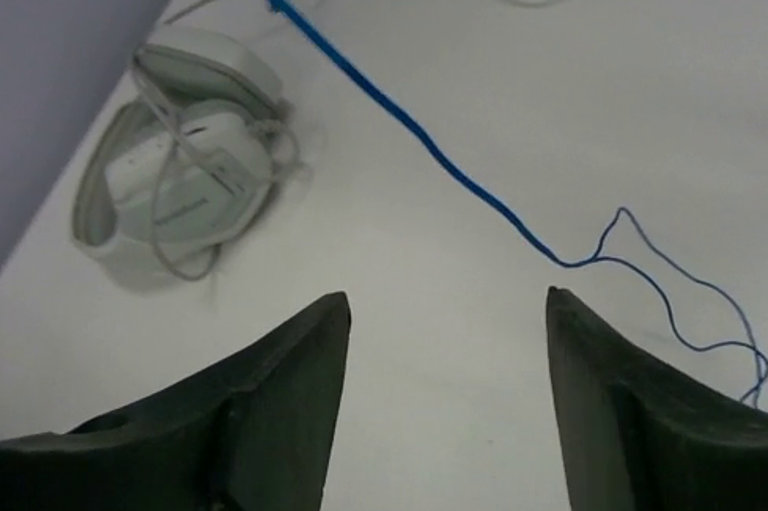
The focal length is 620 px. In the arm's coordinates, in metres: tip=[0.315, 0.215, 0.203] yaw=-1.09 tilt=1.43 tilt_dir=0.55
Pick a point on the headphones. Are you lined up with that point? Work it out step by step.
Headphones: at (180, 173)
Going straight down, the gripper lands at: (628, 441)
Error right in the picture ≈ -0.238 m
Error up in the picture ≈ 0.170 m
Picture right, in the arm's axes = (cos(yaw), sin(yaw)) = (cos(-1.09), sin(-1.09)) = (0.462, -0.887)
Picture up, in the arm's axes = (-sin(yaw), cos(yaw)) = (0.887, 0.462)
Move = error right × picture right + error up × picture up = -0.238 × (0.462, -0.887) + 0.170 × (0.887, 0.462) = (0.041, 0.290) m
Goal = tip + move = (0.315, 0.215) + (0.041, 0.290) = (0.356, 0.505) m
Length of the move = √(0.041² + 0.290²) = 0.293 m
Lined up (within 0.02 m)? 0.293 ≥ 0.02, so no
